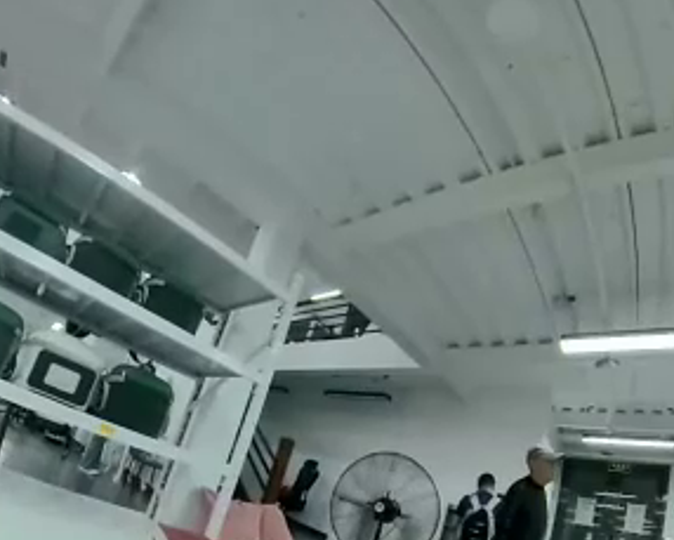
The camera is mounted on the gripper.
**Question:** Is pixel x=432, y=265 nearer than 5.2 metres to the camera or not? Write 1 for yes and 0 for no.
**Answer:** 1

**Question:** Please determine whether pixel x=217, y=387 is closer to the camera than pixel x=385, y=196. Write 1 for yes and 0 for no.
**Answer:** 1

**Question:** How far from the camera would you say pixel x=250, y=168 is? Use m.
**Answer:** 2.60 metres

**Question:** distance camera pixel x=298, y=180
Use m.
**Answer:** 2.73 metres

